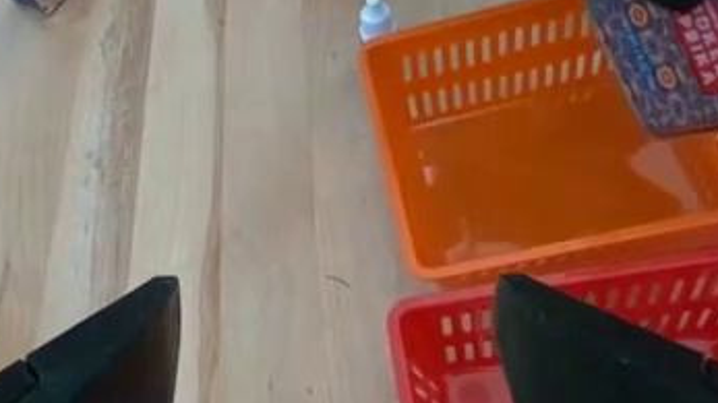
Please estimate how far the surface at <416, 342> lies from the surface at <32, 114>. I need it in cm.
27.5 cm
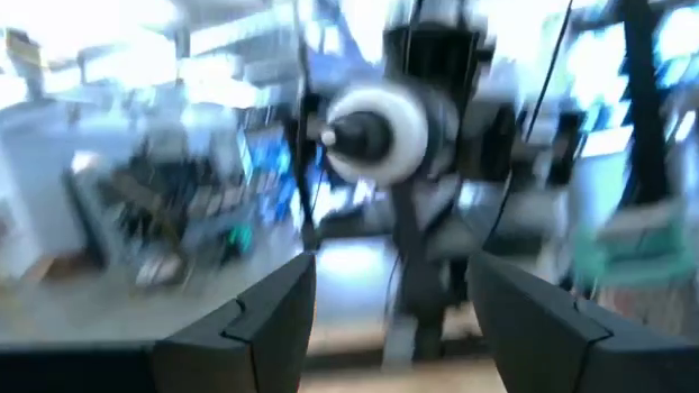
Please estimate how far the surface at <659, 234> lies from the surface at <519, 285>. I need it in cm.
48.0 cm
